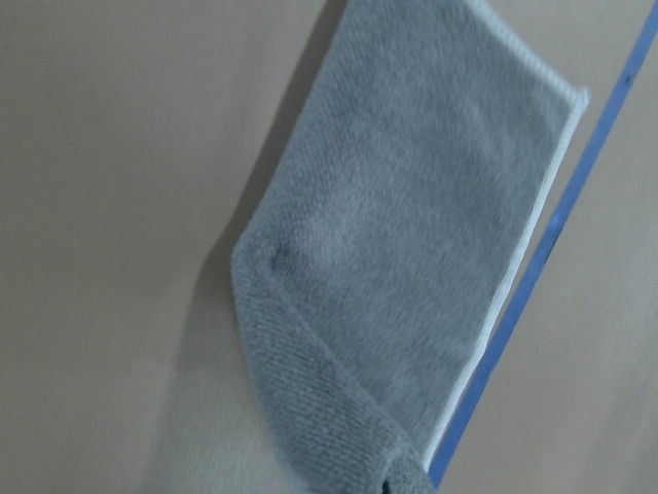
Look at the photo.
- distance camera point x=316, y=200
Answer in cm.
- ~18 cm.
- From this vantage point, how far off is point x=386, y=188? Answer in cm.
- ~19 cm.
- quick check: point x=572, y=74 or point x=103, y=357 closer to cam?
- Point x=103, y=357.
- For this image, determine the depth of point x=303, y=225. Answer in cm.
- ~18 cm.
